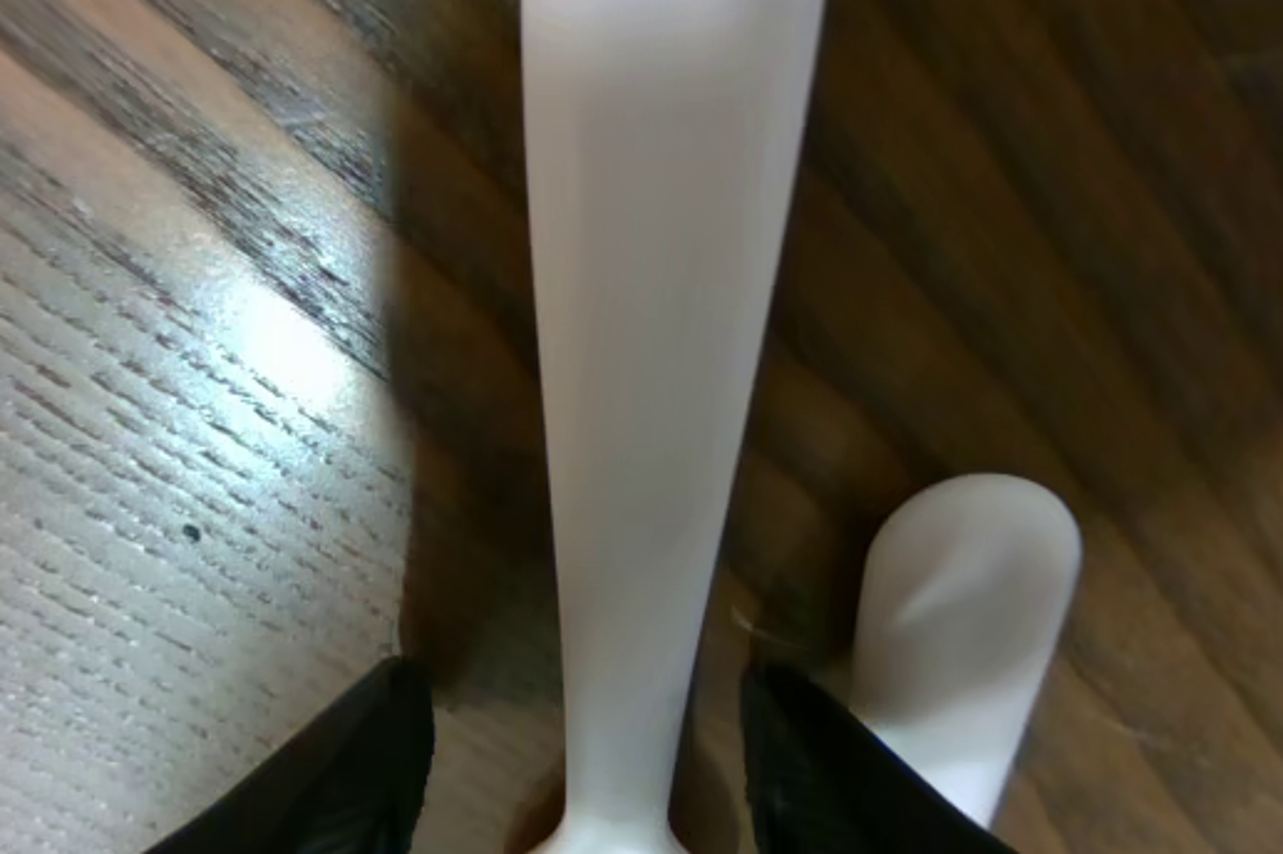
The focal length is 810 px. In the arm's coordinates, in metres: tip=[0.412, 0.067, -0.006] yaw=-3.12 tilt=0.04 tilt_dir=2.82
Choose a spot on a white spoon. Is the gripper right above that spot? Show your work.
White spoon: pixel (666, 50)
Where the gripper would land: (566, 700)
Offset right in the image ≈ 0.007 m
Offset up in the image ≈ 0.070 m
Image right, in the arm's axes = (cos(yaw), sin(yaw)) = (cos(-3.12), sin(-3.12)) = (-1.000, -0.022)
Image up, in the arm's axes = (-sin(yaw), cos(yaw)) = (0.022, -1.000)
Move = offset right × image right + offset up × image up = 0.007 × (-1.000, -0.022) + 0.070 × (0.022, -1.000) = (-0.005, -0.070) m
Goal = tip + move = (0.412, 0.067) + (-0.005, -0.070) = (0.407, -0.003) m
Distance to move = √((-0.005)² + (-0.070)²) = 0.070 m
Lined up (within 0.02 m)? 0.070 ≥ 0.02, so no
